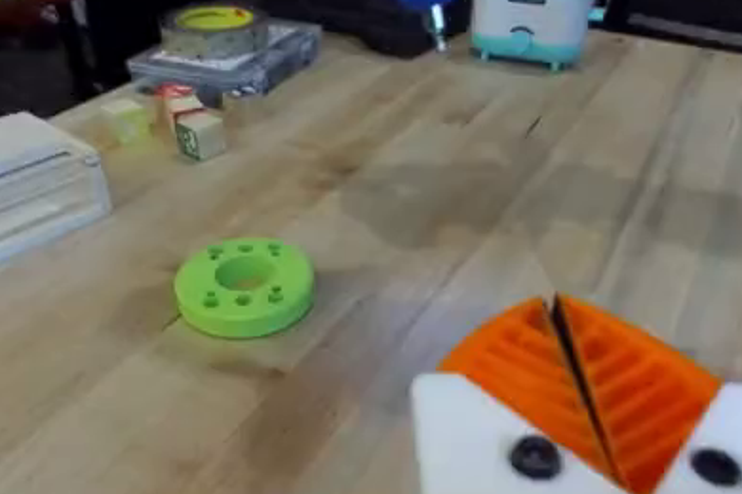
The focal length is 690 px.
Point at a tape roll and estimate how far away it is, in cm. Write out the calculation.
Position in the image: (210, 33)
Endpoints: (162, 31), (267, 31)
Span in the image = 267 - 162 = 105 px
Actual span ≈ 10.6 cm
Depth = focal length × actual span / span in the image = 690 × 10.6 / 105 = 69.7 cm
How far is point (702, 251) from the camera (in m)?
0.507
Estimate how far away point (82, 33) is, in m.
2.764
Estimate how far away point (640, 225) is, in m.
0.535
